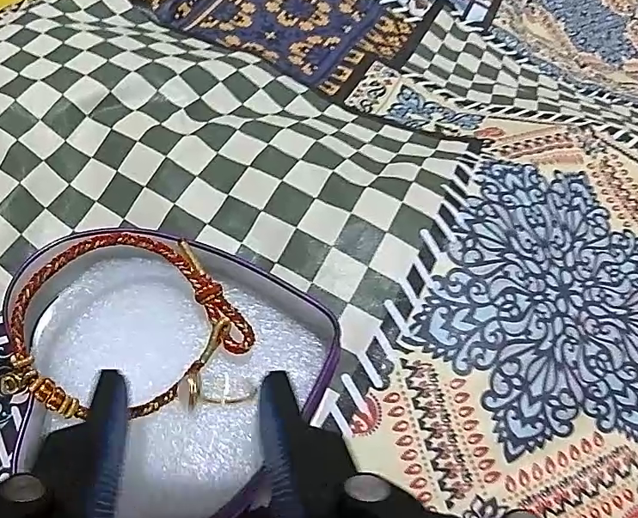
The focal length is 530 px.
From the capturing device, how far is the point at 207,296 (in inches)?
6.04

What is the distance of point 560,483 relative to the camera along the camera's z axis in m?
0.152

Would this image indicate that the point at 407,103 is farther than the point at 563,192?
Yes

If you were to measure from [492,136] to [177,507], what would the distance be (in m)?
0.220

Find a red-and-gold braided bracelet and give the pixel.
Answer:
(100,249)

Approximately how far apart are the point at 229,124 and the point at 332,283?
0.276 ft

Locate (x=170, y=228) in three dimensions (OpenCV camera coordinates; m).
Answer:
(-0.055, -0.012, 0.191)

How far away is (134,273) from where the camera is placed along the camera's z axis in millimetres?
157

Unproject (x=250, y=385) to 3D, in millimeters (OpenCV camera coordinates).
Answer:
(-18, 36, 146)

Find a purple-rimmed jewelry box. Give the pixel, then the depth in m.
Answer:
(326, 331), 0.150 m

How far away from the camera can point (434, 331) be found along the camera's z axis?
0.606 feet

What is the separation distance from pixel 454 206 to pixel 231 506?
13.8cm

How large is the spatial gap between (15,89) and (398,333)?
0.613ft

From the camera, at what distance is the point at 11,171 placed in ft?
0.603

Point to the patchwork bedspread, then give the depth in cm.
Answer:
(168,137), 20.5 cm

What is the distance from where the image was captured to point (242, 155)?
0.210 metres

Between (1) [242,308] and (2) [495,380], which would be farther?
(2) [495,380]

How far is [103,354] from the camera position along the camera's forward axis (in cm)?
14.4

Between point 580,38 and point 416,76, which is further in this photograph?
point 580,38

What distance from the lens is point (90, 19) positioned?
0.252 m
